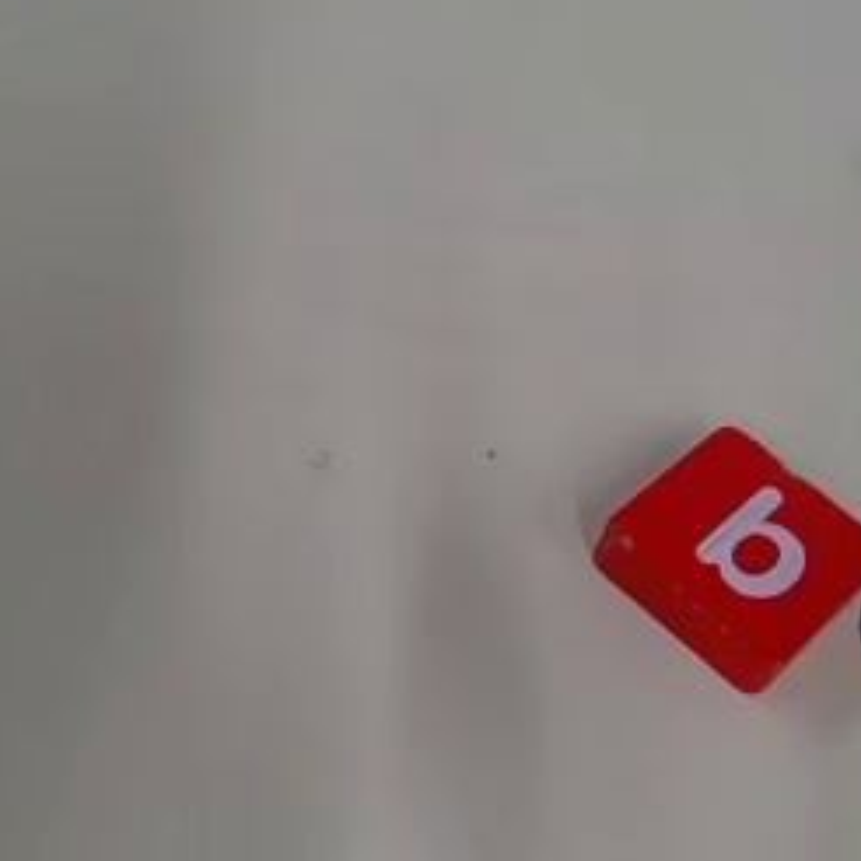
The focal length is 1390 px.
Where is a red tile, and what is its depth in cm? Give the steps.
Position in the image: (733, 551)
Edges: (655, 483), (823, 626)
Size in pixels = sqrt((823 - 655)^2 + (626 - 483)^2) = 221 px
True size: about 3.0 cm
Distance from the camera = focal length * true size / size in pixels = 1390 * 3.0 / 221 = 18.9 cm
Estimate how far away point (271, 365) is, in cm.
21.7
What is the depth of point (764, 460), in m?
0.202
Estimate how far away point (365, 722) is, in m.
0.181
